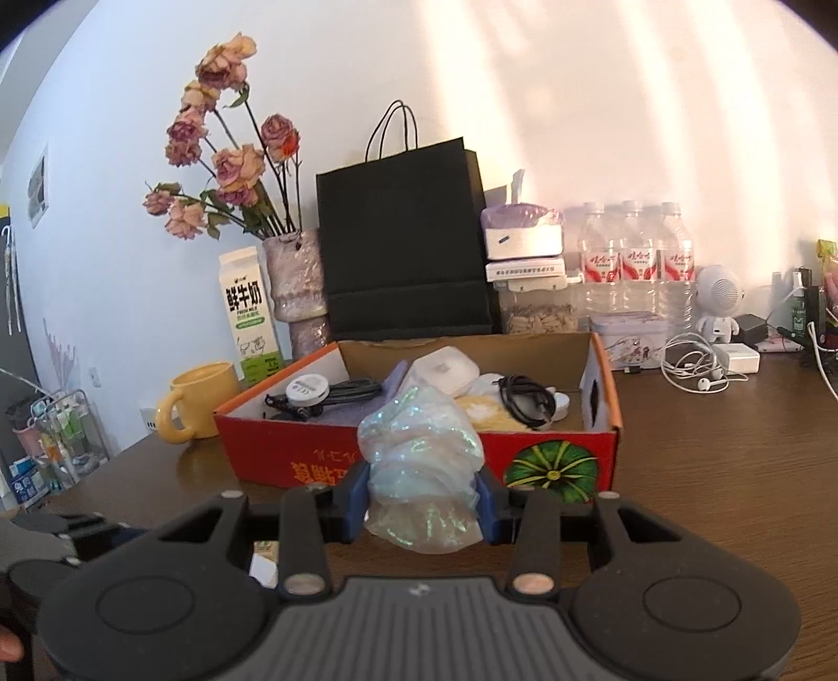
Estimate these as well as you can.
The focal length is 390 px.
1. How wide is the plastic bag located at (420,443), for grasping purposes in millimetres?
37 millimeters
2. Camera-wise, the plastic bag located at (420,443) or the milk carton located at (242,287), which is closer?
the plastic bag
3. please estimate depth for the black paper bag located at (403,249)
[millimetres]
538 millimeters
